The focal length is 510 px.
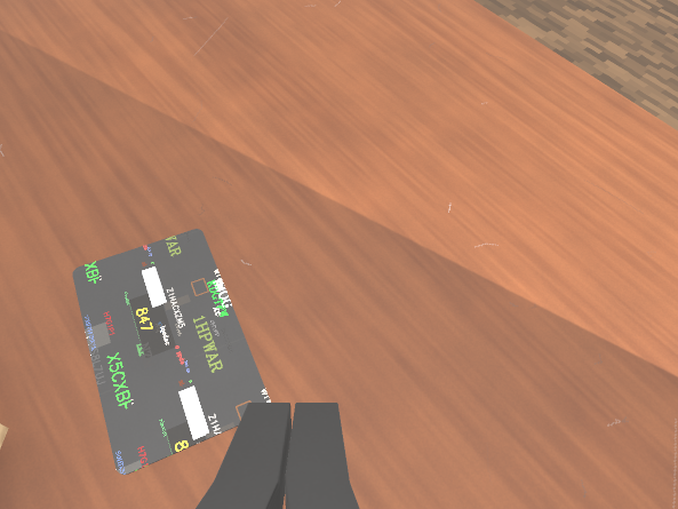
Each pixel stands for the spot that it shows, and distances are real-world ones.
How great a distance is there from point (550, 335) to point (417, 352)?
0.054m

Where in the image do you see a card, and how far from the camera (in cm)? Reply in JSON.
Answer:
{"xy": [165, 349], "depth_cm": 19.0}

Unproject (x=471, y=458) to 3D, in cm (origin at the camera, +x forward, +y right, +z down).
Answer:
(17.6, 4.5, 6.9)

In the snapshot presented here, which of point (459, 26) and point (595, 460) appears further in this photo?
point (459, 26)

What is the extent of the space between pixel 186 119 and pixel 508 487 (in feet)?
0.704

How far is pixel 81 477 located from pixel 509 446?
14.3cm

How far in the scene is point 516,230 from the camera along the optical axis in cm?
23.0

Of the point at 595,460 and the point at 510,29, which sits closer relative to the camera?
the point at 595,460

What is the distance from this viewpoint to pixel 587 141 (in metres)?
0.264

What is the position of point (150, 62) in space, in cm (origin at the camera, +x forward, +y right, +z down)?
(27.9, -10.3, -10.5)

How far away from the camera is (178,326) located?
19.5 cm

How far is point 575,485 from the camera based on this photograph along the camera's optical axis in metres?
0.173

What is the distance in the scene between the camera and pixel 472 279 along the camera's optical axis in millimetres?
215

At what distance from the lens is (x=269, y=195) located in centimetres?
23.3

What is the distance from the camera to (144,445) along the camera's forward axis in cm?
17.1

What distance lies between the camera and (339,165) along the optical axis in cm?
24.6

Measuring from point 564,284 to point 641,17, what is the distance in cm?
190.4

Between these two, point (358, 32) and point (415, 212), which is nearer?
point (415, 212)
